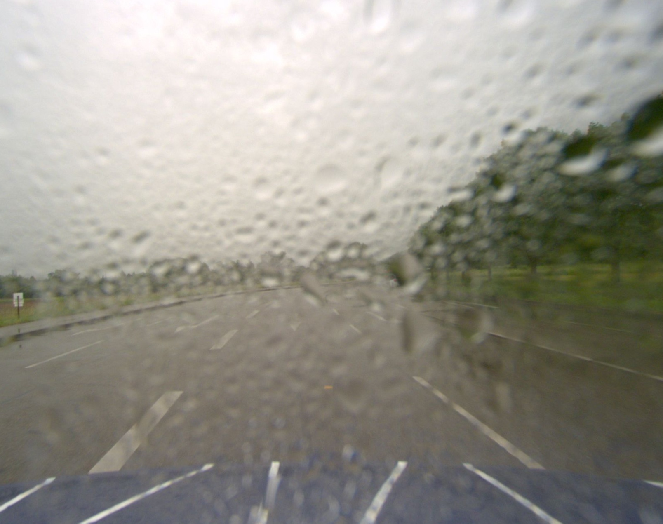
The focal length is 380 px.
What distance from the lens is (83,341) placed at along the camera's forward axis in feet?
32.4

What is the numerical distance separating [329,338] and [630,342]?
685 cm

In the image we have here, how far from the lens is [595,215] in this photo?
27857 mm

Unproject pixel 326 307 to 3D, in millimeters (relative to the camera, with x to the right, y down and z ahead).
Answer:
(-387, 2277, 18549)

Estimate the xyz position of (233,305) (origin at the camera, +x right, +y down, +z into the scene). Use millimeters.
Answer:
(-5923, 2582, 21528)

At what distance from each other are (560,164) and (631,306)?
46.2 ft

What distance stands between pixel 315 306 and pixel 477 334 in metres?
10.0

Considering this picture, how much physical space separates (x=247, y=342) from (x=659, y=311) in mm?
13341

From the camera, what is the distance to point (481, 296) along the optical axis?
83.6 feet

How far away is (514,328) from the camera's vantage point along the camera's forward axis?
1172cm

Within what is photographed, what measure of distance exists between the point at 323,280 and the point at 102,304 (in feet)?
148

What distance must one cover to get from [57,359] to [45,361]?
11.7 inches

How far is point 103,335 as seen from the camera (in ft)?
36.2

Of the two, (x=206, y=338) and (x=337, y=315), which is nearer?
(x=206, y=338)

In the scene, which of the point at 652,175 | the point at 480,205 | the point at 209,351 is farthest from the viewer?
the point at 480,205

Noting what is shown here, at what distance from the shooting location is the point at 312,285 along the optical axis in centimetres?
5619

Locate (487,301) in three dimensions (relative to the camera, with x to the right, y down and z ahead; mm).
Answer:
(9360, 2491, 24905)

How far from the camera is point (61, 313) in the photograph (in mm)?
16376

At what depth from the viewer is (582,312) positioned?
1659cm

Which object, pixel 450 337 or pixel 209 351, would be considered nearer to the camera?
pixel 209 351

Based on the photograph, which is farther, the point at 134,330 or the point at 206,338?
the point at 134,330

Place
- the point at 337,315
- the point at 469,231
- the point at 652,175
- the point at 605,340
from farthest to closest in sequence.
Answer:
the point at 469,231, the point at 652,175, the point at 337,315, the point at 605,340

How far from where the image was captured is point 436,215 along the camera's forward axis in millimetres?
63813
